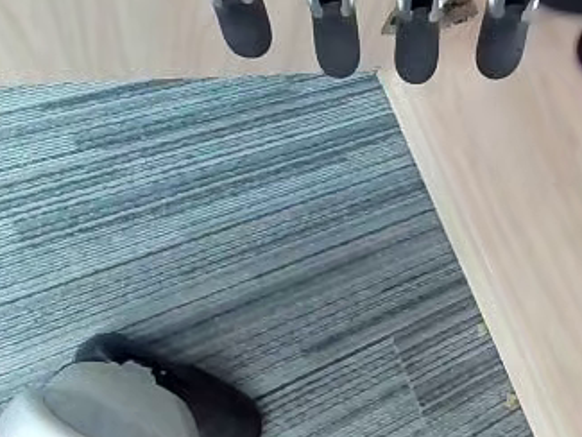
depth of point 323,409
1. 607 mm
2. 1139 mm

1

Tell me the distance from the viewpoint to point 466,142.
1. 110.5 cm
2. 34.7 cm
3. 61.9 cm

3

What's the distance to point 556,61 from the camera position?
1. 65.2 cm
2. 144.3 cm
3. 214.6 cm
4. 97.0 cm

1

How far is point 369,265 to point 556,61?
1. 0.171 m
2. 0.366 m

2

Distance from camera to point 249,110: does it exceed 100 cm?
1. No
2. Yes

1

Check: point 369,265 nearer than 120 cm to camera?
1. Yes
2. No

1

